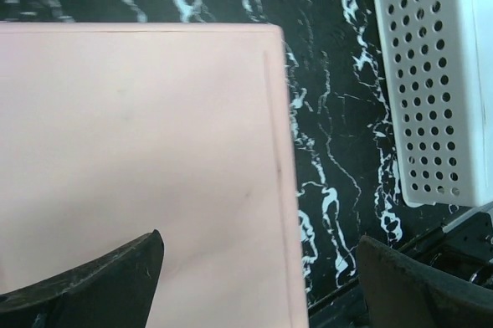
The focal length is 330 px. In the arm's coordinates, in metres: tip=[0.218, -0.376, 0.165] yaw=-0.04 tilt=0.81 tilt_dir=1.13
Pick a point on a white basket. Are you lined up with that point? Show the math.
White basket: pixel (460, 54)
Where the gripper would land, going straight down: (221, 218)
Error right in the image ≈ 0.202 m
Error up in the image ≈ 0.122 m
Image right, in the arm's axes = (cos(yaw), sin(yaw)) = (cos(-0.04), sin(-0.04)) = (0.999, -0.040)
Image up, in the arm's axes = (-sin(yaw), cos(yaw)) = (0.040, 0.999)
Move = error right × image right + error up × image up = 0.202 × (0.999, -0.040) + 0.122 × (0.040, 0.999) = (0.207, 0.114) m
New position = tip + move = (0.218, -0.376) + (0.207, 0.114) = (0.425, -0.262) m
Distance to move = √(0.207² + 0.114²) = 0.236 m
Lined up (within 0.02 m)? 0.236 ≥ 0.02, so no
